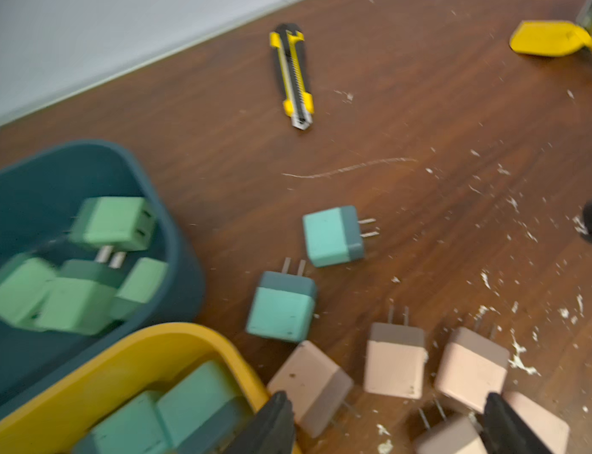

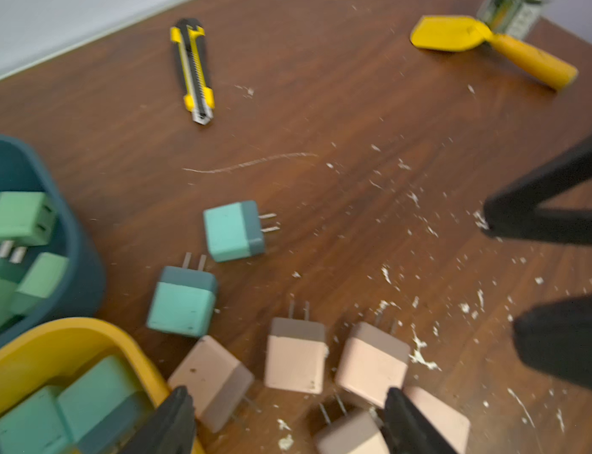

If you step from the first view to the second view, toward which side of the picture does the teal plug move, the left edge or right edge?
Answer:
left edge
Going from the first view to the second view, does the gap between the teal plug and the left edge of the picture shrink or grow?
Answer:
shrink
